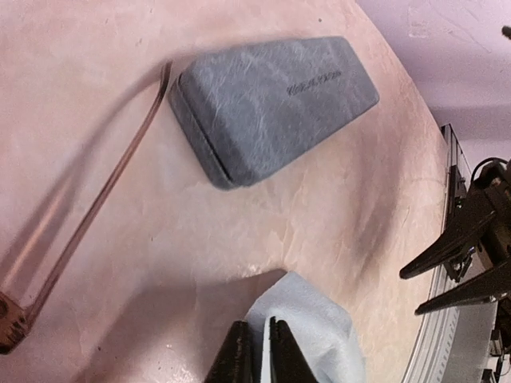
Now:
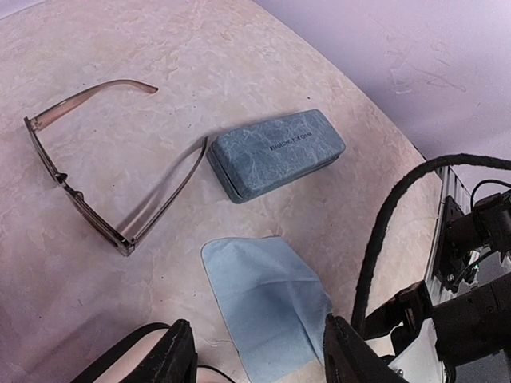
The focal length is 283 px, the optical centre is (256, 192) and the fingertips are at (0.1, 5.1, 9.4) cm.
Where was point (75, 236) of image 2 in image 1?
out of view
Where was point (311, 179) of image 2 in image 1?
[330, 142]
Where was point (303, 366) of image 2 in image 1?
out of view
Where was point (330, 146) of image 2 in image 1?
[363, 95]
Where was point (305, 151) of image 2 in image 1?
[336, 100]
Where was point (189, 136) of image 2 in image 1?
[137, 62]
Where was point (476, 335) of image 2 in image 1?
out of view
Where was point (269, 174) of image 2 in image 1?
[288, 142]
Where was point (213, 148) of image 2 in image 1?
[182, 85]
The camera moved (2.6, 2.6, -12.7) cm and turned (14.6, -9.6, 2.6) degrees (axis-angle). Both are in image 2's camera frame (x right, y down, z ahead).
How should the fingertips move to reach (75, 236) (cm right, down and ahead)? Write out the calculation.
In image 1: out of view, so can't triangulate
Depth by eye ≈ 19.5 cm
Right of the camera ≈ -14.7 cm
Down from the camera ≈ 3.6 cm
From the fingertips = (right, down, depth) - fingertips = (-14.7, 3.6, 19.5) - (0.1, 5.1, 9.4) = (-14.8, -1.5, 10.1) cm
Between the fingers? no
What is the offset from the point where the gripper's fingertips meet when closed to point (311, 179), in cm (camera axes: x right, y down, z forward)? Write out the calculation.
In image 1: (330, 142)
Lens distortion: small
With the camera's turn undone = (330, 142) rotated by (-14.6, 9.6, -2.6) degrees = (381, 209)
Shift in x = 381 - 311 = 70 px
Pixels from centre = 381 - 256 = 125 px
Depth = (focal length * move right - pixels from centre * move ahead) / shift = (283 * 2.6 - 125 * (-12.7)) / 70 = (735.8 - (-1587.5)) / 70 = 2323.3 / 70 = 33.2 cm
Right of the camera = (x - centre x) * depth / focal length = (311 - 256) * 33.2 / 283 = 6.5 cm
Down from the camera = (y - centre y) * depth / focal length = (179 - 192) * 33.2 / 283 = -1.5 cm
From the fingertips = (right, down, depth) - fingertips = (6.5, -1.5, 33.2) - (0.1, 5.1, 9.4) = (6.4, -6.6, 23.8) cm
Between the fingers? no
